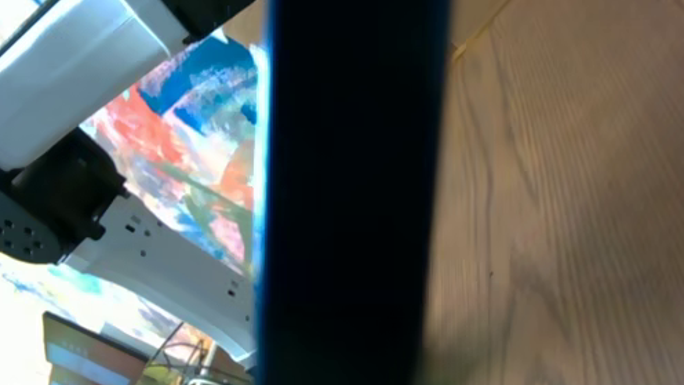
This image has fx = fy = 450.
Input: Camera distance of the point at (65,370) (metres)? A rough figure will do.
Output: Roughly 1.87 metres.
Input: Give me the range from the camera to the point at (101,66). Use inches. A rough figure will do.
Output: Roughly 10 inches.
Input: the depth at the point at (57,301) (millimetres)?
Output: Roughly 1759 millimetres.
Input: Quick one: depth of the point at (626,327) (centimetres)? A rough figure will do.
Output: Roughly 30 centimetres.
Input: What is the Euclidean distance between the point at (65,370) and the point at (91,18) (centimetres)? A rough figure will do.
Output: Roughly 214 centimetres.
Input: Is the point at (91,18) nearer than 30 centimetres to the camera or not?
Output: Yes.
